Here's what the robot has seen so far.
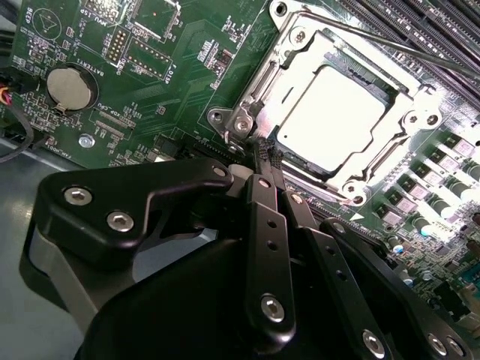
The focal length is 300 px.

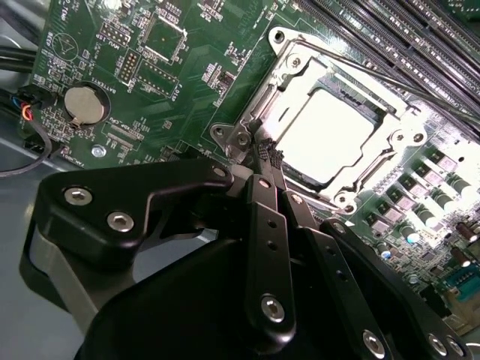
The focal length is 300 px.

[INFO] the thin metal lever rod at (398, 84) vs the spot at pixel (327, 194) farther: The spot at pixel (327, 194)
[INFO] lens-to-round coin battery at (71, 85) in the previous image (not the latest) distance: 0.14 m
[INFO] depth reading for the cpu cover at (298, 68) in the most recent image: 0.14 m
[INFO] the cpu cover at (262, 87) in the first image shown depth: 0.14 m
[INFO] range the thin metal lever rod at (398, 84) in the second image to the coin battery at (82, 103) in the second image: 0.16 m
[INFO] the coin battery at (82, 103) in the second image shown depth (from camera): 0.15 m
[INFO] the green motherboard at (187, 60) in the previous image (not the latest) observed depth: 0.14 m
